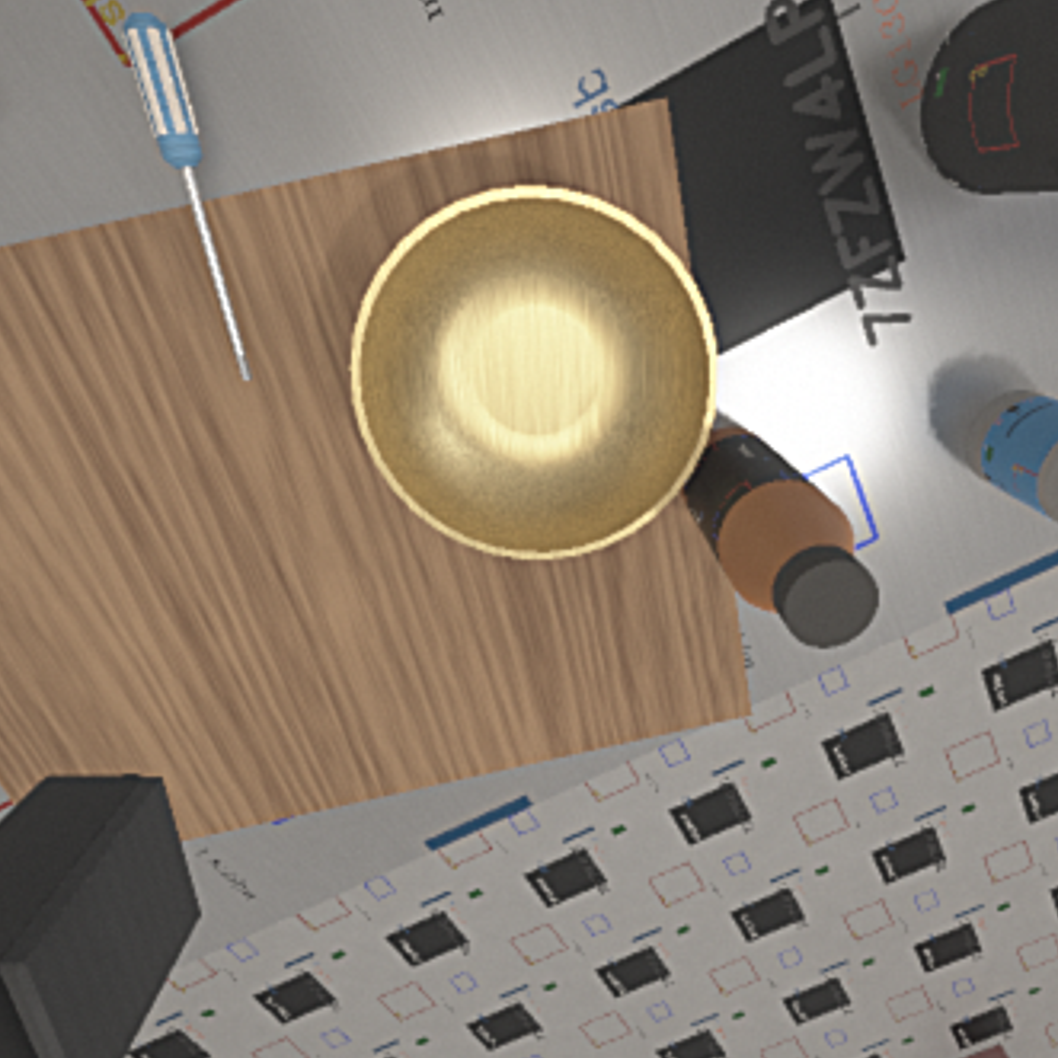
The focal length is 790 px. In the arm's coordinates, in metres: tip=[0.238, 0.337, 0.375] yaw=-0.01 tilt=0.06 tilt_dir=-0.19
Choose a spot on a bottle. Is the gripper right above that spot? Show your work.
Bottle: at (781, 538)
Spot straight below the gripper: (557, 368)
Gap right in the picture ≈ 0.066 m
Gap up in the picture ≈ -0.037 m
Picture right, in the arm's axes = (cos(yaw), sin(yaw)) = (cos(-0.01), sin(-0.01)) = (1.000, -0.010)
Picture up, in the arm's axes = (-sin(yaw), cos(yaw)) = (0.010, 1.000)
Move = gap right · picture right + gap up · picture up = 0.066 · (1.000, -0.010) + (-0.037) · (0.010, 1.000) = (0.066, -0.038) m
Goal = tip + move = (0.238, 0.337) + (0.066, -0.038) = (0.304, 0.299) m
Length of the move = √(0.066² + (-0.038)²) = 0.076 m
Lined up (within 0.02 m)? 0.076 ≥ 0.02, so no
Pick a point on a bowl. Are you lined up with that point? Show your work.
Bowl: at (535, 372)
Spot straight below the gripper: (557, 368)
Gap right in the picture ≈ -0.010 m
Gap up in the picture ≈ -0.002 m
Picture right, in the arm's axes = (cos(yaw), sin(yaw)) = (cos(-0.01), sin(-0.01)) = (1.000, -0.010)
Picture up, in the arm's axes = (-sin(yaw), cos(yaw)) = (0.010, 1.000)
Move = gap right · picture right + gap up · picture up = -0.010 · (1.000, -0.010) + (-0.002) · (0.010, 1.000) = (-0.010, -0.002) m
Goal = tip + move = (0.238, 0.337) + (-0.010, -0.002) = (0.228, 0.335) m
Length of the move = √((-0.010)² + (-0.002)²) = 0.010 m
Lined up (within 0.02 m)? 0.010 < 0.02, so yes
